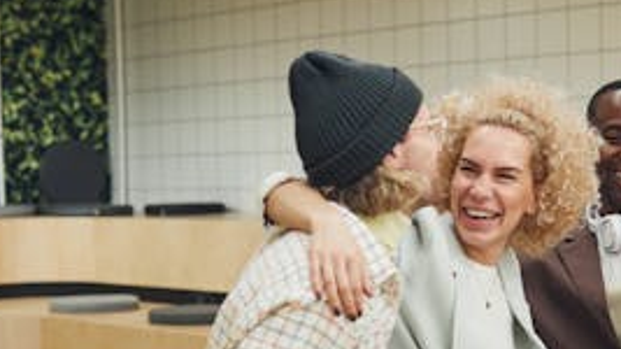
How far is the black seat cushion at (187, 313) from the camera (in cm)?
714.8
